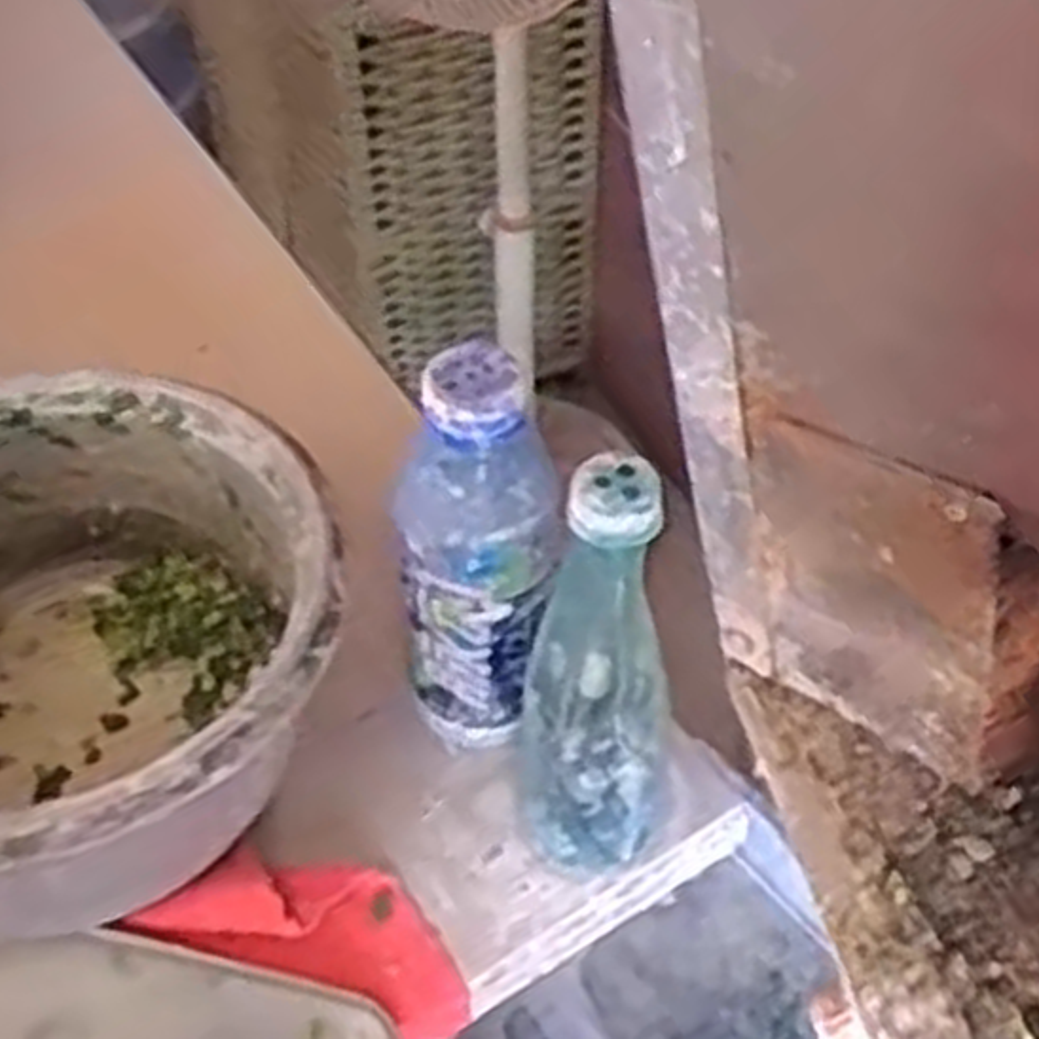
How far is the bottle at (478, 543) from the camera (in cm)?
63.3
